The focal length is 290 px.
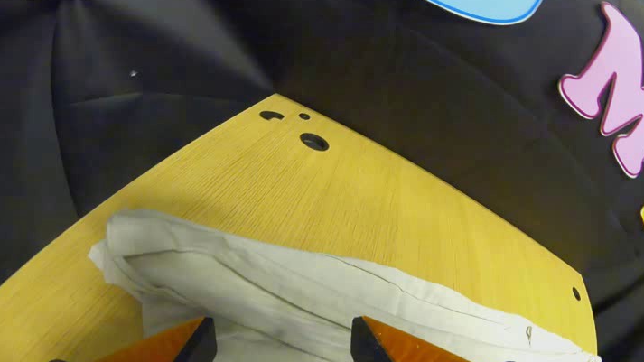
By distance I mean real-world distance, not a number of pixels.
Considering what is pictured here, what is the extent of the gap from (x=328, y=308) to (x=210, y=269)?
109 mm

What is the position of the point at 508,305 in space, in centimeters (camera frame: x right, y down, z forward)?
(30.9, 21.7, 35.2)

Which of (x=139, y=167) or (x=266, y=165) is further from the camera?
(x=139, y=167)

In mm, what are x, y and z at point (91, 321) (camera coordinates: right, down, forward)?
(-157, 112, 130)

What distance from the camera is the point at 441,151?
0.562m

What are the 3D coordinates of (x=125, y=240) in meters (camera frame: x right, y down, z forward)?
(-0.148, 0.051, 0.178)

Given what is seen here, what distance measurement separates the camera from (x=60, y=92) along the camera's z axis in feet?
1.122

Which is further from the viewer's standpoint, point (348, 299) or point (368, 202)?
point (368, 202)

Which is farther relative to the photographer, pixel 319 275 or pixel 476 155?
pixel 476 155

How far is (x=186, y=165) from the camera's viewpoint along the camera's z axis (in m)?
0.317

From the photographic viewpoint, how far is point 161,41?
0.446m

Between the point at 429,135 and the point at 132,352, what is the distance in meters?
0.585

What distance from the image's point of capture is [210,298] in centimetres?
19.0

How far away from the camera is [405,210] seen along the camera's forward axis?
0.439 meters

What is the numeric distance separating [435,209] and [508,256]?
0.687 ft

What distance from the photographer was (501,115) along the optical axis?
1.450ft

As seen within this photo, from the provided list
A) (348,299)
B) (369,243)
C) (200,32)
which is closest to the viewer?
(348,299)

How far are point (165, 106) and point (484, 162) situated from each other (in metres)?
0.685

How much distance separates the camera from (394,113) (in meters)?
0.545

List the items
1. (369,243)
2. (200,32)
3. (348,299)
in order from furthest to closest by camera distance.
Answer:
(200,32)
(369,243)
(348,299)

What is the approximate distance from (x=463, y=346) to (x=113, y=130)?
71.6 cm

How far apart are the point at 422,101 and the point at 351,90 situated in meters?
0.138

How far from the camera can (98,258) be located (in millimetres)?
169
